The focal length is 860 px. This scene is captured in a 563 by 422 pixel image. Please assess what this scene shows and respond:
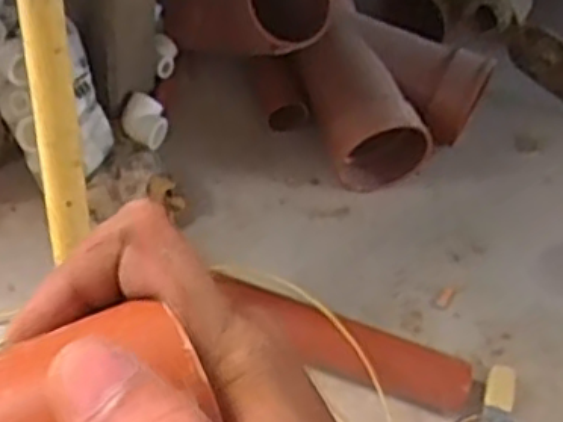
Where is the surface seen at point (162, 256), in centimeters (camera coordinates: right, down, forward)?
(-2.9, 1.1, 21.0)

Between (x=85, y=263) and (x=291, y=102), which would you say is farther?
(x=291, y=102)

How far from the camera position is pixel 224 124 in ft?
3.782

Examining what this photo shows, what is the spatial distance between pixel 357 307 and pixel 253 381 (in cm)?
80.9

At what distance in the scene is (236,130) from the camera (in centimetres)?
114.8

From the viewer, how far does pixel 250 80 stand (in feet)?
3.722

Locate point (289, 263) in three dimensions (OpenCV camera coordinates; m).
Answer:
(0.009, 0.063, 1.028)

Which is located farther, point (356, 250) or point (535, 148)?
point (535, 148)

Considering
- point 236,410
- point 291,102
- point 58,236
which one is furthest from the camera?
point 291,102

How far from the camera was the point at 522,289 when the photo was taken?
1032mm

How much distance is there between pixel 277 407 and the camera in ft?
0.661

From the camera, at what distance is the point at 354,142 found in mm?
1070

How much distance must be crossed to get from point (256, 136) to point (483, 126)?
29.4 centimetres

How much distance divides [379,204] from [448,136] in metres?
0.121

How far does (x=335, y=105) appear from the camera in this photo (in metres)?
1.094

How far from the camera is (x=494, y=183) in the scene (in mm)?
1148

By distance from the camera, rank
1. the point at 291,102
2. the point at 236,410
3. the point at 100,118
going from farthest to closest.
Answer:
1. the point at 291,102
2. the point at 100,118
3. the point at 236,410

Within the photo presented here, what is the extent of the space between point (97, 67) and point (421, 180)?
1.397ft

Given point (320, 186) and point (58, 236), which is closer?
point (58, 236)

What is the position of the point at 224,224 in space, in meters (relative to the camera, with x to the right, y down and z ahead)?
(-0.071, 0.017, 1.069)

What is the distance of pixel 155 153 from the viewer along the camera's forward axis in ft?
3.520

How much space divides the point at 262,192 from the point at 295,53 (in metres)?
0.187

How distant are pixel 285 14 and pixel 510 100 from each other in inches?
12.86
